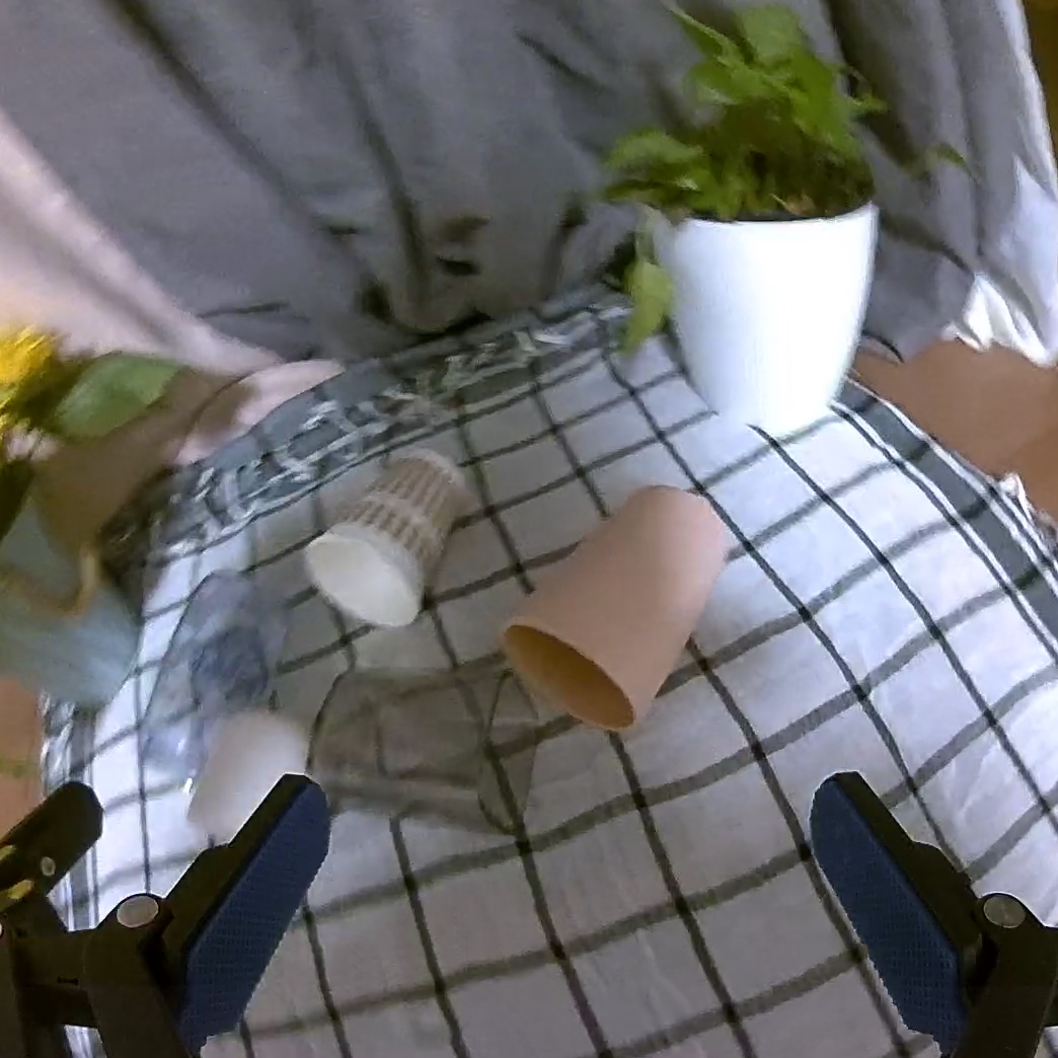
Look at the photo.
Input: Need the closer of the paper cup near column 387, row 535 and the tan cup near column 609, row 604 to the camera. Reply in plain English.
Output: When the paper cup near column 387, row 535 and the tan cup near column 609, row 604 are compared by distance to the camera, the closer is the tan cup.
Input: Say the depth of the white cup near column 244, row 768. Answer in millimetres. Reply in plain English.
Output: The distance between the lens and the white cup near column 244, row 768 is 256 mm.
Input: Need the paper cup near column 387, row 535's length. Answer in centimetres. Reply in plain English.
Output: The estimate for the length of the paper cup near column 387, row 535 is 10.6 cm.
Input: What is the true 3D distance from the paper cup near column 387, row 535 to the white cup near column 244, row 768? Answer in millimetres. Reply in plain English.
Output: Going straight from the paper cup near column 387, row 535 to the white cup near column 244, row 768 covers 140 mm.
